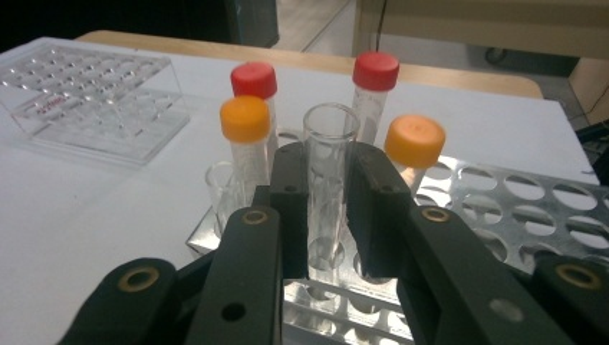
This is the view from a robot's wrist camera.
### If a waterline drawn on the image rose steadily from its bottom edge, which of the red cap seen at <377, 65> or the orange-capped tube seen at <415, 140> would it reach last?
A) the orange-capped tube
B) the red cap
B

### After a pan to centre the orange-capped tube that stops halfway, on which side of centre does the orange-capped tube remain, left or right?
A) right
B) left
A

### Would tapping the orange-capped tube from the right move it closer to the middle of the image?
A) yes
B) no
A

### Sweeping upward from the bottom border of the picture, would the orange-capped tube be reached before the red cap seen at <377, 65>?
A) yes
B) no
A

